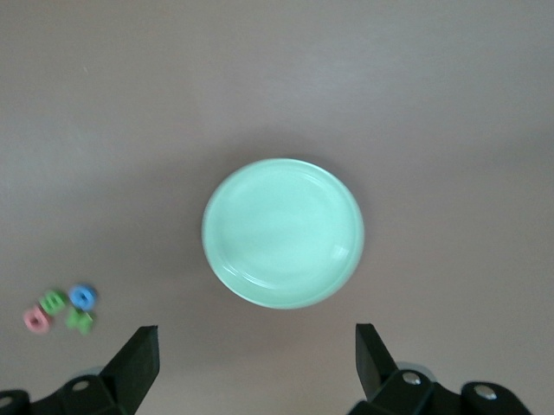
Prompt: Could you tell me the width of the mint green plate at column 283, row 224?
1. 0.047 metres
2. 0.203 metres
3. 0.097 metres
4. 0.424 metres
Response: 2

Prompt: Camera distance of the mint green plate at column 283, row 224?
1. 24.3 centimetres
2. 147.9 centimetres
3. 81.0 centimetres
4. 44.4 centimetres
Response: 4

